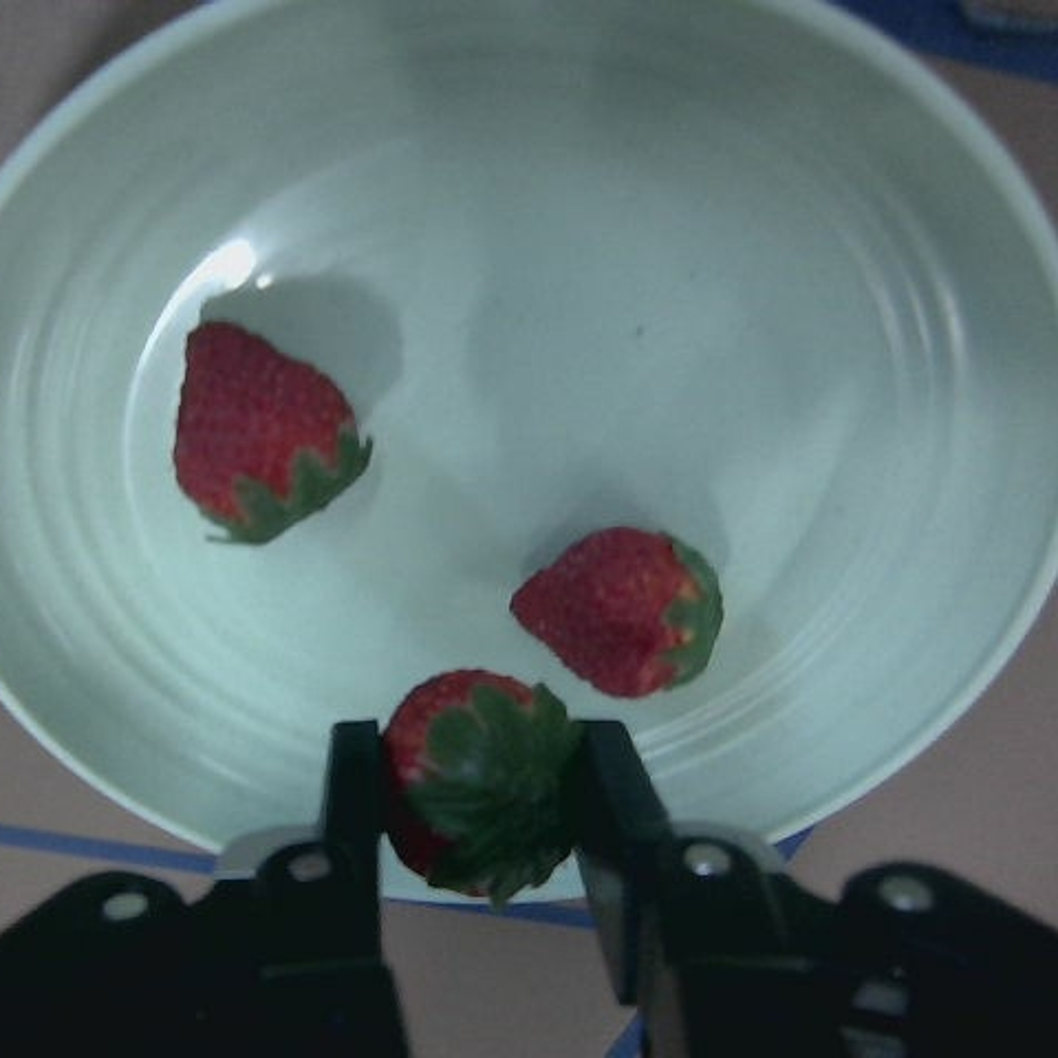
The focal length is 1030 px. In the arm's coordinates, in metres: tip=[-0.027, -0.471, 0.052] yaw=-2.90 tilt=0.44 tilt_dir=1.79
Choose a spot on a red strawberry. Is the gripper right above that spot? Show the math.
Red strawberry: at (270, 450)
Where the gripper would land: (481, 777)
Offset right in the image ≈ -0.032 m
Offset up in the image ≈ 0.041 m
Image right, in the arm's axes = (cos(yaw), sin(yaw)) = (cos(-2.90), sin(-2.90)) = (-0.971, -0.239)
Image up, in the arm's axes = (-sin(yaw), cos(yaw)) = (0.239, -0.971)
Move = offset right × image right + offset up × image up = -0.032 × (-0.971, -0.239) + 0.041 × (0.239, -0.971) = (0.041, -0.032) m
Target = tip + move = (-0.027, -0.471) + (0.041, -0.032) = (0.014, -0.503) m
Length of the move = √(0.041² + (-0.032)²) = 0.052 m
Lined up (within 0.02 m)? 0.052 ≥ 0.02, so no
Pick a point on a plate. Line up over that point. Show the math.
Plate: at (691, 270)
Where the gripper would land: (481, 777)
Offset right in the image ≈ 0.034 m
Offset up in the image ≈ 0.061 m
Image right, in the arm's axes = (cos(yaw), sin(yaw)) = (cos(-2.90), sin(-2.90)) = (-0.971, -0.239)
Image up, in the arm's axes = (-sin(yaw), cos(yaw)) = (0.239, -0.971)
Move = offset right × image right + offset up × image up = 0.034 × (-0.971, -0.239) + 0.061 × (0.239, -0.971) = (-0.018, -0.067) m
Target = tip + move = (-0.027, -0.471) + (-0.018, -0.067) = (-0.045, -0.538) m
Length of the move = √((-0.018)² + (-0.067)²) = 0.069 m
Lined up already (within 0.02 m)? 0.069 ≥ 0.02, so no
